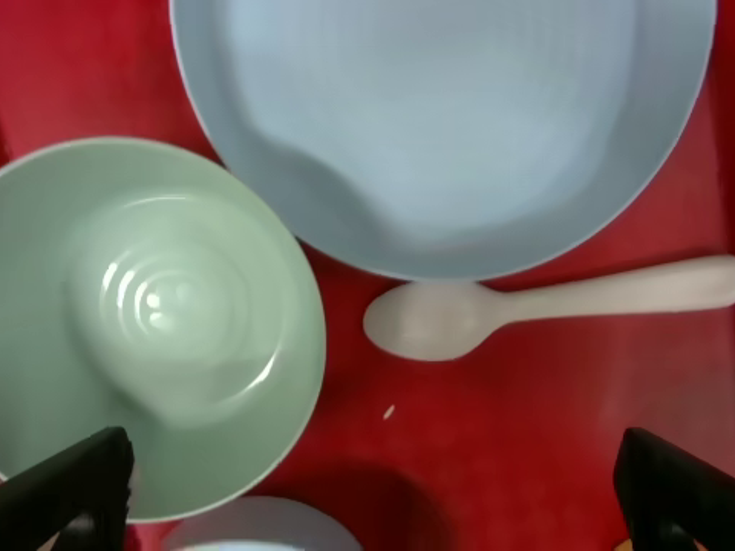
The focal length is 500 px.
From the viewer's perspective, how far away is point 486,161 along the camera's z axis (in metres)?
0.193

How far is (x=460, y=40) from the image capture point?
0.186 m

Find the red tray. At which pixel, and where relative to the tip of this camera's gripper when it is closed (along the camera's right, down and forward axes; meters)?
(562,444), offset (0.083, 0.039, 0.117)

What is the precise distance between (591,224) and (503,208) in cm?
3.3

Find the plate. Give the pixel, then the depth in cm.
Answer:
[440, 123], 19.0 cm

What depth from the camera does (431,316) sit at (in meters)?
0.191

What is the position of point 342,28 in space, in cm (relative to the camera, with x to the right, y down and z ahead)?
(-0.9, -9.1, 18.3)

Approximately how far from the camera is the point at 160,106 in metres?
0.185

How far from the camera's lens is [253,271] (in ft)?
0.631

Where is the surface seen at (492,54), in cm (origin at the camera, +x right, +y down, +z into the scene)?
(4.7, -8.4, 18.7)

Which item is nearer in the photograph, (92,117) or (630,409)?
(92,117)

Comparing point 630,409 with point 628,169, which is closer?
point 628,169

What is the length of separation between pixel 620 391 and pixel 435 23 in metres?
0.169

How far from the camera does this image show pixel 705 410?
0.214 meters

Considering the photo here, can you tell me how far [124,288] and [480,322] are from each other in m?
0.137

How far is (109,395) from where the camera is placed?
0.612 ft

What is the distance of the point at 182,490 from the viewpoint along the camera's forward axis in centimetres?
16.6

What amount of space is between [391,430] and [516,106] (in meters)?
0.140

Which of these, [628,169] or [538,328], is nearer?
[628,169]
